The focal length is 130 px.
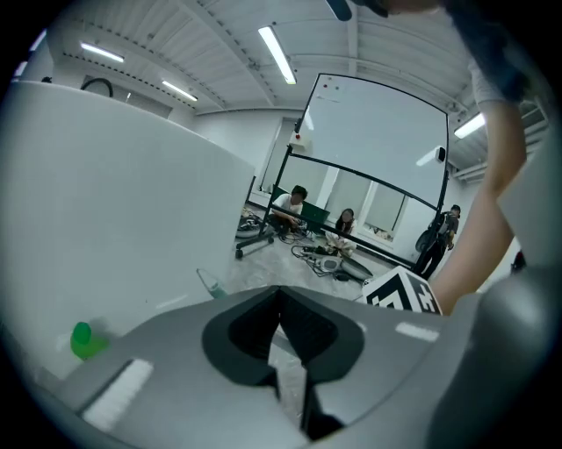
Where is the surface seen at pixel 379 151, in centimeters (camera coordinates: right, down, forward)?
(60.5, -45.7, 63.7)

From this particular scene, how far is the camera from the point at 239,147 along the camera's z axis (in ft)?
10.12

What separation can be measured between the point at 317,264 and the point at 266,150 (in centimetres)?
289.2

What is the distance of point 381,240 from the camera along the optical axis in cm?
223.9

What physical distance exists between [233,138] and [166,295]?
3.95 m

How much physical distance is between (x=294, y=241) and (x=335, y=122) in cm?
117.8

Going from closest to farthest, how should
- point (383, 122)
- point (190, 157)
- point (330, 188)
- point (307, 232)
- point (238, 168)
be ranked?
point (190, 157)
point (238, 168)
point (383, 122)
point (307, 232)
point (330, 188)

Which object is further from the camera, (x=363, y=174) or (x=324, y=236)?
(x=324, y=236)

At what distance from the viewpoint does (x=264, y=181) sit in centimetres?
305.8

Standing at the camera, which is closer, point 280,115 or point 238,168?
point 238,168

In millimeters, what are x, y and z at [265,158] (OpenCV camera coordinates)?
(-354, -1597, 2919)

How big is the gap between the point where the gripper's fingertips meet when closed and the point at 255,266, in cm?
72.4

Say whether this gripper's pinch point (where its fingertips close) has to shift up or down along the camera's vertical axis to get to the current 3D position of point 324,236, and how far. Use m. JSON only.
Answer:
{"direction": "down", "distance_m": 0.134}

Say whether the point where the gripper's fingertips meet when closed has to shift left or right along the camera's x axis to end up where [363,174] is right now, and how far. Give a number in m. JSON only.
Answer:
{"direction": "right", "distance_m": 0.493}

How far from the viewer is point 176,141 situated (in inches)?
6.85

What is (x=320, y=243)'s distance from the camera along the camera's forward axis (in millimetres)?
1785

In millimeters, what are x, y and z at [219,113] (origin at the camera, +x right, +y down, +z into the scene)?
(-1881, -3496, 3177)

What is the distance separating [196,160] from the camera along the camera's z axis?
0.742ft

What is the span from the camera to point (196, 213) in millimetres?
274

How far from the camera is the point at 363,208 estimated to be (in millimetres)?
2327

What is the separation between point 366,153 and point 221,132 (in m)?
4.06

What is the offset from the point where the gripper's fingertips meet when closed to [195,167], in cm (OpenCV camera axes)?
(-18.1, -17.3, 12.0)

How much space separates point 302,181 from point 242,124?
2.31 m

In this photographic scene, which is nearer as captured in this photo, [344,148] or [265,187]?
[344,148]

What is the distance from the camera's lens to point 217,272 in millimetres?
420

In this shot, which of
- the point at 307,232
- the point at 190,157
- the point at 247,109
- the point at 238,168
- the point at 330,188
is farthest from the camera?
the point at 247,109

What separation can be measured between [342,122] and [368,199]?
6.753 ft
